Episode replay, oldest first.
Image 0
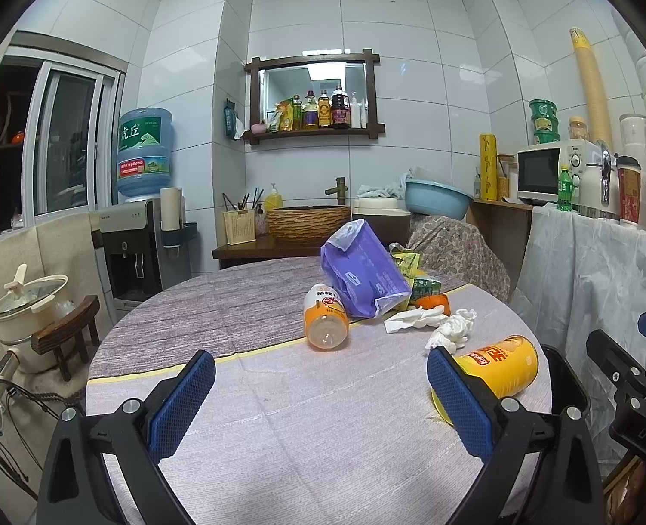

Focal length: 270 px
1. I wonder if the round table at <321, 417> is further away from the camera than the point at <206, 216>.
no
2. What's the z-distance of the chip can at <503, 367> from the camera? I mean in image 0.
It's about 19.3cm away.
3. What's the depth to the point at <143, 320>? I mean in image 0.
Around 41.1cm.
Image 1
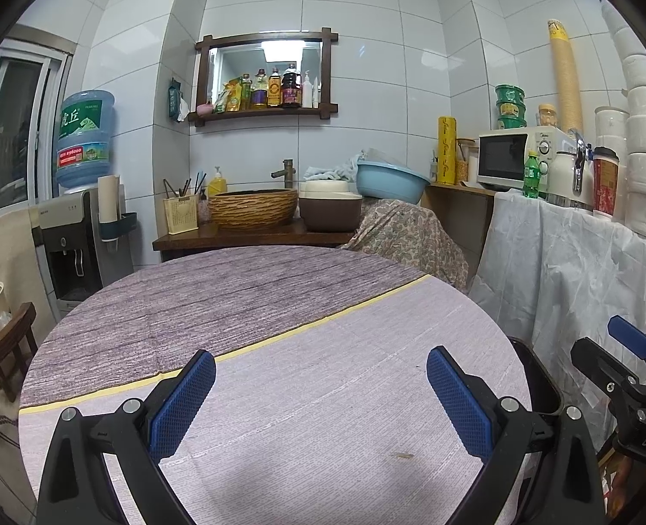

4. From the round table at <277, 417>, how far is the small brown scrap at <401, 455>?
Roughly 11.7cm.
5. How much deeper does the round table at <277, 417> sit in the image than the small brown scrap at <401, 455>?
The round table at <277, 417> sits 4.3cm further back.
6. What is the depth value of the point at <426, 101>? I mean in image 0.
Approximately 123.2cm.
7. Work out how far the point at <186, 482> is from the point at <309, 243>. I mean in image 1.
Approximately 87.7cm.
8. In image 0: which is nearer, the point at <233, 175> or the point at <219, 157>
The nearer one is the point at <219, 157>.
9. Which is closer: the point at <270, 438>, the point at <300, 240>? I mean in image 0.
The point at <270, 438> is closer.
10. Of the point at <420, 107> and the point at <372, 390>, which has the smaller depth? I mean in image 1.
the point at <372, 390>
